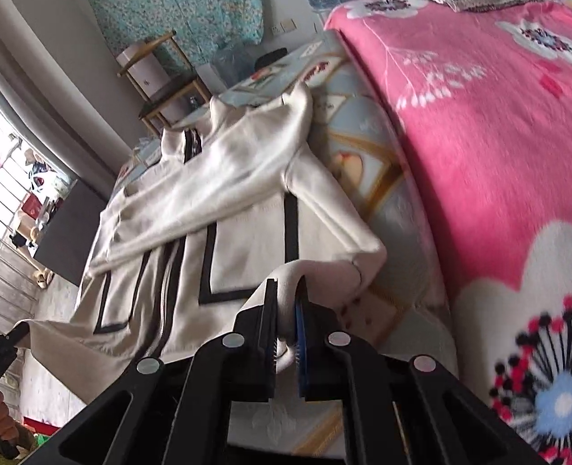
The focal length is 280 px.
what depth is pixel (55,228) at
=> about 46.3 inches
Is pixel (416,65) at less than 30 inches from the camera? Reply YES or NO.
=> YES
So is pixel (85,163) further from the camera than 30 inches, would you say? Reply YES or NO.
=> YES
For pixel (126,313) and pixel (267,372), whose distance to the camera is larger?
=> pixel (126,313)
Say the depth of pixel (398,304).
=> about 7.5 inches
What depth does the camera see pixel (53,151) at?
=> about 47.0 inches
how far is pixel (398,304) from pixel (55,228) in real life
=> about 67.5 inches
